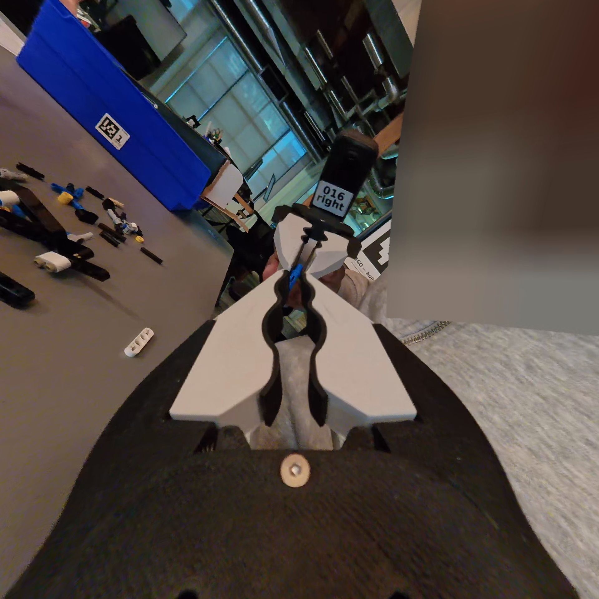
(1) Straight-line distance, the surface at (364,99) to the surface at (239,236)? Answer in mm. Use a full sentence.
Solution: Taking depth into account, the surface at (364,99) and the surface at (239,236) are 2610 millimeters apart.
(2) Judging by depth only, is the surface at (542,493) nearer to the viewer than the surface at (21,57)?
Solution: Yep.
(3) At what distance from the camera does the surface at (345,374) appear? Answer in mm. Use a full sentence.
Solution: The camera sees the surface at (345,374) at a depth of 75 millimeters.
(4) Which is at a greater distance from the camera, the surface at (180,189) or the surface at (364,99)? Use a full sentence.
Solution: Comparing the surface at (364,99) and the surface at (180,189), the more distant object is the surface at (364,99).
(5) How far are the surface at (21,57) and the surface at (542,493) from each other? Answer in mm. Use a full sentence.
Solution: The straight-line distance between the surface at (21,57) and the surface at (542,493) is 693 millimeters.
